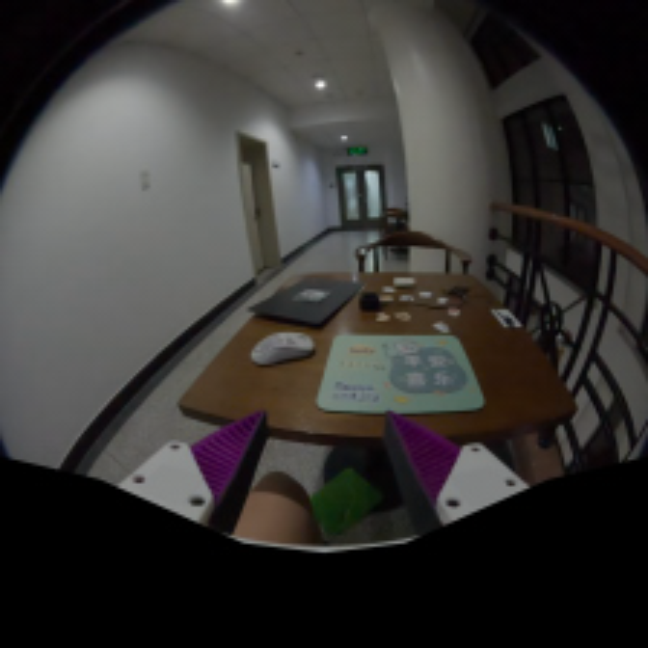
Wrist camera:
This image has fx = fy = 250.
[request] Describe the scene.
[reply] A brown table stands in a dim corridor with white walls, holding a dark laptop-like item, a computer mouse, a pale green mat and several small scattered objects. A wooden chair is on the far side, with a railing to the right and double doors at the end of the hall. Two gripper fingers with purple ridged pads reach in from the bottom.
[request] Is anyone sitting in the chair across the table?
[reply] No, it's empty.
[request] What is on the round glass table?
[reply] The table is brown and wooden-looking, with straight sides, not round glass.
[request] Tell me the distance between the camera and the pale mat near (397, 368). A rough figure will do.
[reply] 42 cm.
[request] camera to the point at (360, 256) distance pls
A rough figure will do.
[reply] 124 cm.
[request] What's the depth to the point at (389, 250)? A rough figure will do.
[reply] 492 cm.
